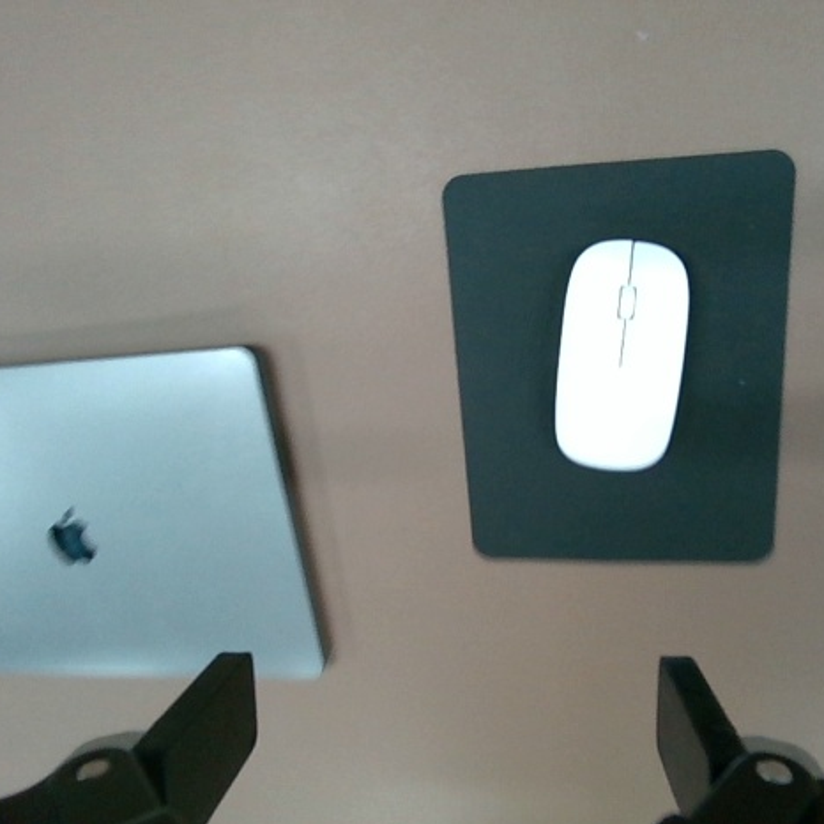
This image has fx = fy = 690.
Which is closer, the white mouse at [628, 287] or the laptop, to the gripper fingertips?
Answer: the white mouse
